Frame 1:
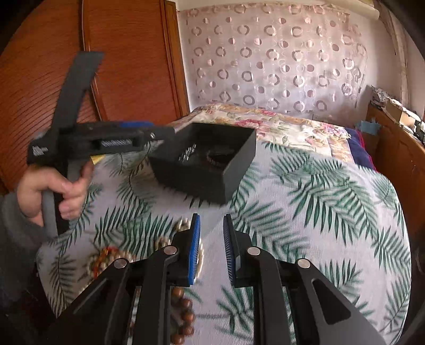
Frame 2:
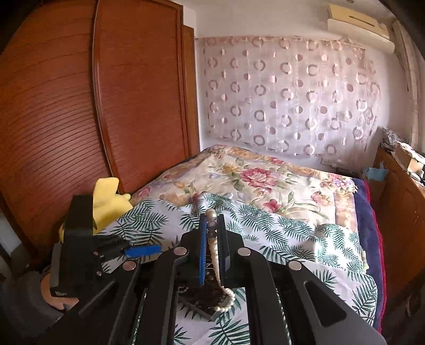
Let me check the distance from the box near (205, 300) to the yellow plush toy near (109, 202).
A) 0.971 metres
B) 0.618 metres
B)
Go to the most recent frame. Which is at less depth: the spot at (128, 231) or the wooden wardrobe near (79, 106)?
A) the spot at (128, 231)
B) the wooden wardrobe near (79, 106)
A)
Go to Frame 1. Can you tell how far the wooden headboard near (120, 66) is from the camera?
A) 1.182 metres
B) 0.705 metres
B)
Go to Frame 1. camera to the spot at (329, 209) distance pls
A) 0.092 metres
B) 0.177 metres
B)
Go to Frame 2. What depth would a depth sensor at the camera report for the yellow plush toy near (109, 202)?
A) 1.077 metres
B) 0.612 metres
B)
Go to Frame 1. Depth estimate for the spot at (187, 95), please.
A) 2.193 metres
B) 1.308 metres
A)
